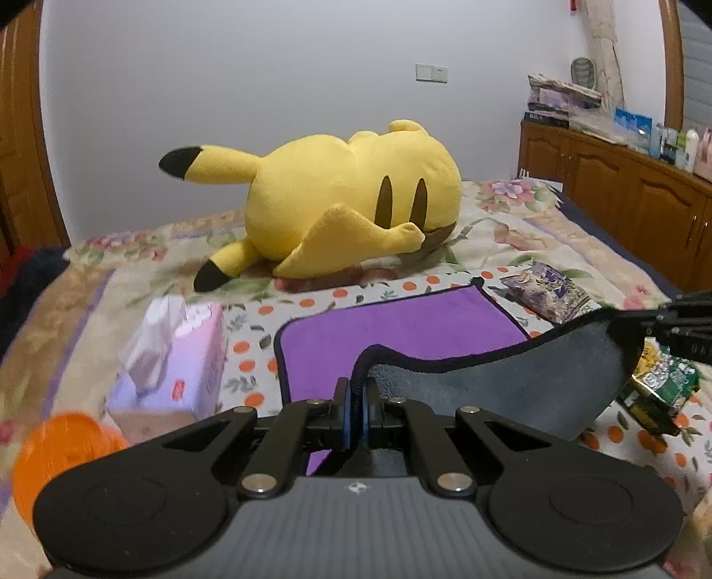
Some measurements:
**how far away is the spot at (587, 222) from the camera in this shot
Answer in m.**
0.783 metres.

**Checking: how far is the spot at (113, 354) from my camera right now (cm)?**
37.4 centimetres.

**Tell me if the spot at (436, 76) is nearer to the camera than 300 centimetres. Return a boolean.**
True

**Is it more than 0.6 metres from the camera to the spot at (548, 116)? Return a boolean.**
True

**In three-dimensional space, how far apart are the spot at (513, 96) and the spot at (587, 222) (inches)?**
46.2 inches.

